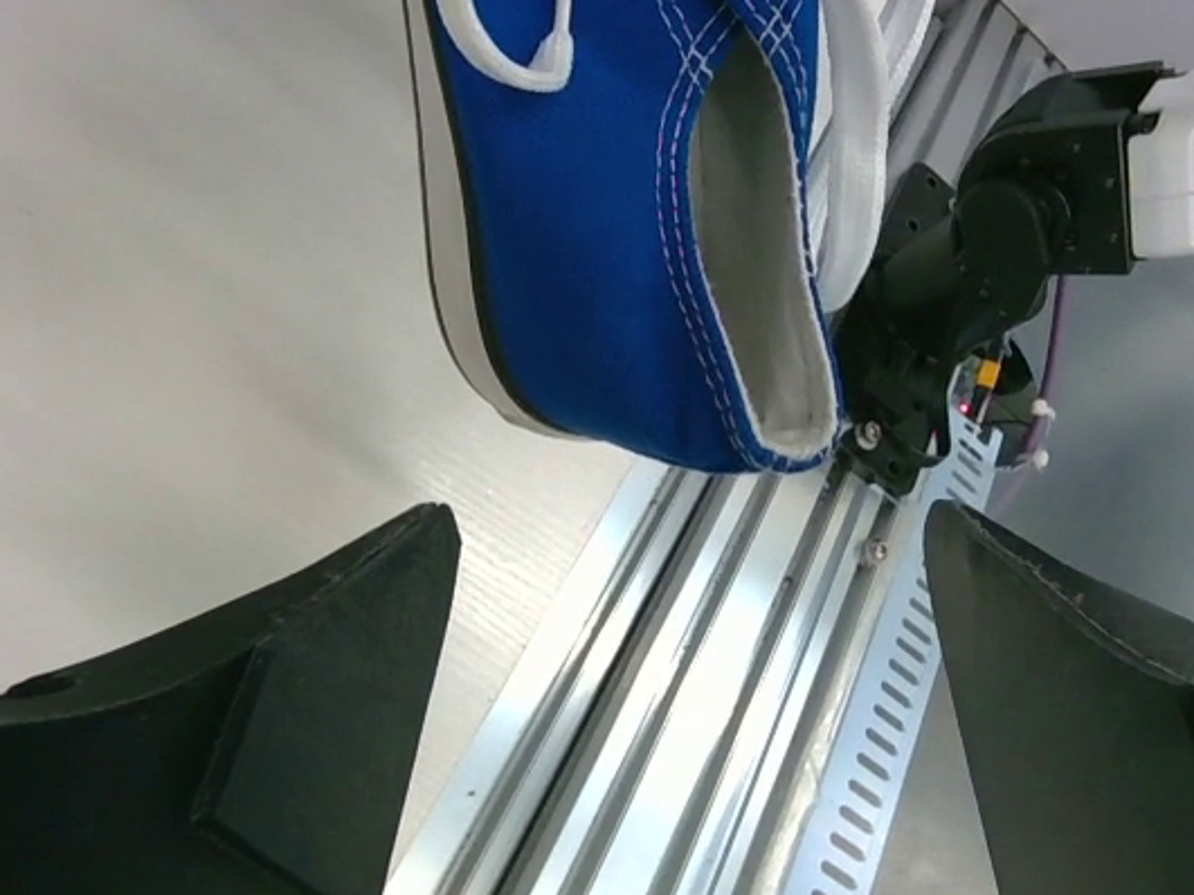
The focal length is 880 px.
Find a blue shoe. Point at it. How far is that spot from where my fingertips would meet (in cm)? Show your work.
Where the fingertips would meet: pixel (687, 526), depth ≈ 14.9 cm
Blue shoe: pixel (621, 270), depth ≈ 14.9 cm
Ahead = object depth - fingertip depth = 14.9 - 14.9 = 0.0 cm
Right of the fingertips ≈ -1.1 cm
Down from the fingertips ≈ -4.3 cm
Distance = sqrt(ahead^2 + right^2 + down^2) = sqrt(0.0^2 + (-1.1)^2 + (-4.3)^2) = 4.4 cm
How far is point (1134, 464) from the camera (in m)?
0.525
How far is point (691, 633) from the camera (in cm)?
34.2
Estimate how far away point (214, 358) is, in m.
0.285
